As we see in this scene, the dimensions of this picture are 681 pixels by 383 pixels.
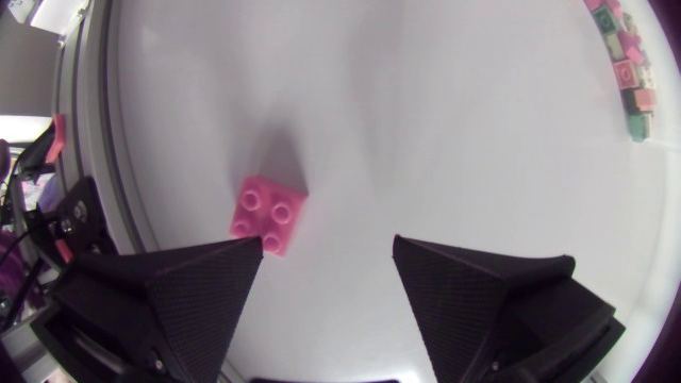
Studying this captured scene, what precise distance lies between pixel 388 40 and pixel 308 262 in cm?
13.6

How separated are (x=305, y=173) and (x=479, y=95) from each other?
0.11 meters

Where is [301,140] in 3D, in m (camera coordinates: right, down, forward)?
(-0.016, -0.020, 0.127)

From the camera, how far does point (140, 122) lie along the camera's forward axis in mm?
131

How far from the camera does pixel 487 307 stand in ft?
0.14

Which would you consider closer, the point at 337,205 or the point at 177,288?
the point at 177,288

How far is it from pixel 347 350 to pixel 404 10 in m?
0.23

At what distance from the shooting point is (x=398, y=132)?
0.407 ft

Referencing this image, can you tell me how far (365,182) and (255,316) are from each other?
0.380ft

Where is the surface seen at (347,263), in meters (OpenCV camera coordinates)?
(0.009, 0.048, 0.133)

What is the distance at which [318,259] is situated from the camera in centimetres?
13.3

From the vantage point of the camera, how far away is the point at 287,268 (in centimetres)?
13.5

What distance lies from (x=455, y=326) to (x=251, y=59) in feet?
0.51

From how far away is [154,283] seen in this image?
0.127 ft

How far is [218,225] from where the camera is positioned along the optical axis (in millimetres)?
135

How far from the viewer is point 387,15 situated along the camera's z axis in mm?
117

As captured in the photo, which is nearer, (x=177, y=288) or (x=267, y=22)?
(x=177, y=288)

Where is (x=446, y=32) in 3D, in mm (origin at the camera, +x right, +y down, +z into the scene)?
(71, -90, 116)

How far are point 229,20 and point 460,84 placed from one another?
14.8 cm

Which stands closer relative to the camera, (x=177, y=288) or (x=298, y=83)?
(x=177, y=288)

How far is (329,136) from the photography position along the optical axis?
0.13 metres
